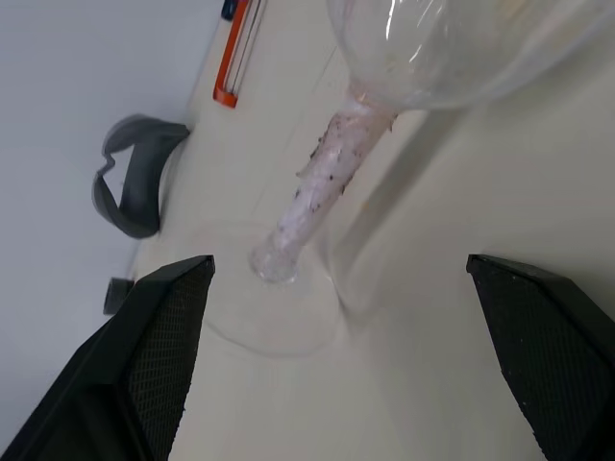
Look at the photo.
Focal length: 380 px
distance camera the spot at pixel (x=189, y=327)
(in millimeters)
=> 81mm
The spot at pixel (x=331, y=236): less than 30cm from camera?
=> Yes
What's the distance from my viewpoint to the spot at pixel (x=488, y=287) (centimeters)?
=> 9.0cm
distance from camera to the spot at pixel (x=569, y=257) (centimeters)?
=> 9.2cm
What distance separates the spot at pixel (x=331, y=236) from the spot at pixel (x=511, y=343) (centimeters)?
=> 10.9cm
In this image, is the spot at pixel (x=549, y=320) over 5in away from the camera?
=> No
